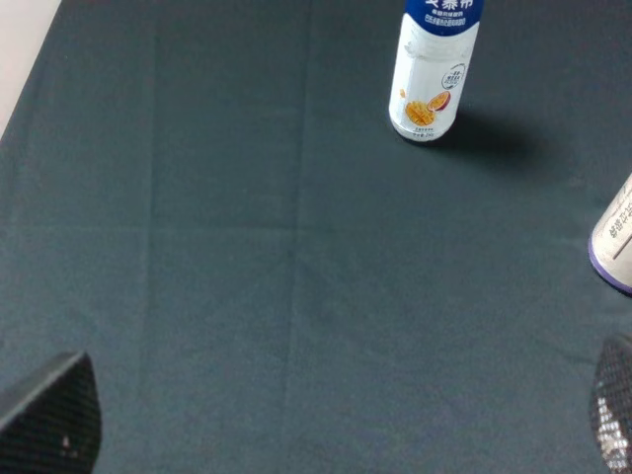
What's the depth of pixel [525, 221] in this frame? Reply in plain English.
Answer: Its depth is about 41.6 centimetres.
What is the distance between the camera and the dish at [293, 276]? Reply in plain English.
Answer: No dish in view, so I can't say.
